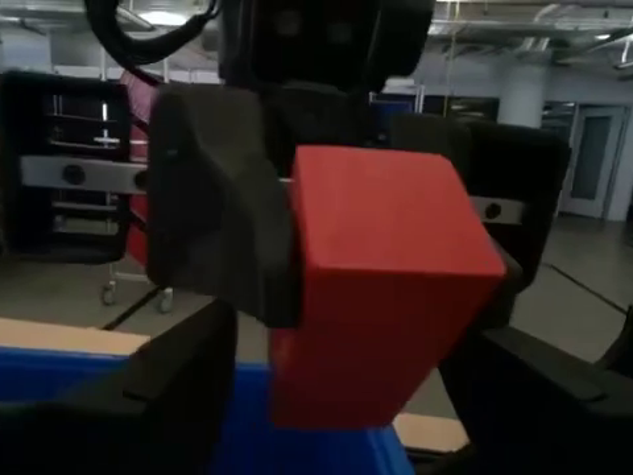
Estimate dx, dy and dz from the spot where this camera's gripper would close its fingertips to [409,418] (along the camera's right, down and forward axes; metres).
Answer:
(0.154, 0.295, 0.632)

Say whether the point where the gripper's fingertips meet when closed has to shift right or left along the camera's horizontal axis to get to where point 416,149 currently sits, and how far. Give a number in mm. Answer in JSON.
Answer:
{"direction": "right", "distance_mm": 25}

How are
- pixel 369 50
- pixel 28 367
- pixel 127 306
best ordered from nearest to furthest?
pixel 369 50 → pixel 28 367 → pixel 127 306

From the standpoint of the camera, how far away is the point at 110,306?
2.81 m

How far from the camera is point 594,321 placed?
3.22m

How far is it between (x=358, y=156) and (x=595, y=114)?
659.9 cm

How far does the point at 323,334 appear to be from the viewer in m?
0.07

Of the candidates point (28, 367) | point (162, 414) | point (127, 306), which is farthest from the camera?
point (127, 306)

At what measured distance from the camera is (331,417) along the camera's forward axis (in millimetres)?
99

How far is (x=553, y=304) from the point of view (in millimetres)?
3475

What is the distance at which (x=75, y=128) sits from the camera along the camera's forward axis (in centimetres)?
13.8

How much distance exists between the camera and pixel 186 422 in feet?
0.23

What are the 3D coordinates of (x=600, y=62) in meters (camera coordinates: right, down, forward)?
(3.501, -2.157, 5.367)

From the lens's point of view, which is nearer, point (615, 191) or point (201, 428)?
point (201, 428)

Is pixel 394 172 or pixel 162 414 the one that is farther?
pixel 394 172

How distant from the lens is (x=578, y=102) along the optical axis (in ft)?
17.83

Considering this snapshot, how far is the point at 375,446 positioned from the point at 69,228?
32.0 cm

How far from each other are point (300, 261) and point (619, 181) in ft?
22.10

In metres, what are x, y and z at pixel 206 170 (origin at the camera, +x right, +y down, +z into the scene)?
(-0.027, -0.016, 0.102)

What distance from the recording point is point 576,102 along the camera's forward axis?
543.4 centimetres

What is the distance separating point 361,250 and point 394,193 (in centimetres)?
1.5

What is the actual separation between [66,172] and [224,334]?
0.09 meters

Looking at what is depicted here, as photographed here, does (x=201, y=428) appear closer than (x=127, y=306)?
Yes

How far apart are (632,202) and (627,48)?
1.91 metres

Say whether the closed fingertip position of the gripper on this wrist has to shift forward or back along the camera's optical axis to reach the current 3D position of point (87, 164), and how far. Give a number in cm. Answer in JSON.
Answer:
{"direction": "forward", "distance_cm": 2.4}

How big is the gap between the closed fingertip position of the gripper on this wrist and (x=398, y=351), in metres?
0.03

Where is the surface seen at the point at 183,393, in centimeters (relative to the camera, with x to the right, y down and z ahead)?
(-2.1, 2.5, 6.8)
